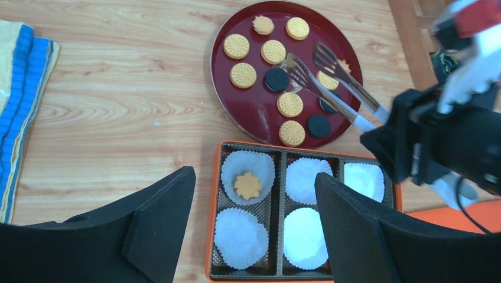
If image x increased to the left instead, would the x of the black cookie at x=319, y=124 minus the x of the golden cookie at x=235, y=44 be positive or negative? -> negative
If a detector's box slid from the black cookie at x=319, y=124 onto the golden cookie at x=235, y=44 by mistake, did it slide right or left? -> left
